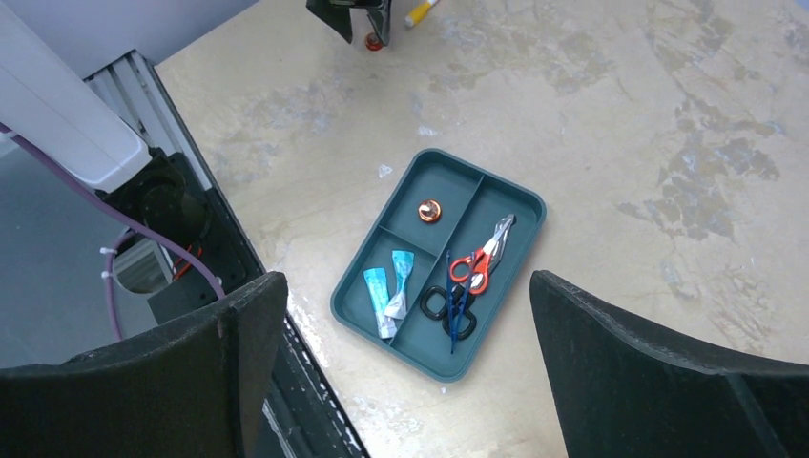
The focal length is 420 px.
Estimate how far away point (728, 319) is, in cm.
40.5
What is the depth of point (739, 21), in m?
0.493
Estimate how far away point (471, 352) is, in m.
0.413
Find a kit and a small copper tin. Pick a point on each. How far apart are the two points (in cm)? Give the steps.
Kit: pixel (453, 233), depth ≈ 44.6 cm
Small copper tin: pixel (428, 209), depth ≈ 46.5 cm
Gap across the image ≈ 3.7 cm
Depth gap = 46.5 - 44.6 = 1.9 cm
Total distance = √(gap across the image² + depth gap²) = √(3.7² + 1.9²) = 4.2 cm
